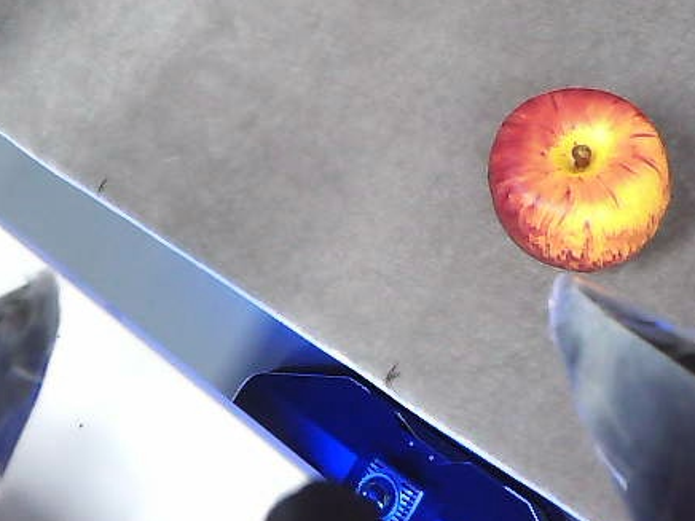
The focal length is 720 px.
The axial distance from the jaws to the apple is one hundred thirty-seven millimetres.
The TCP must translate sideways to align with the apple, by one hundred three millimetres right.
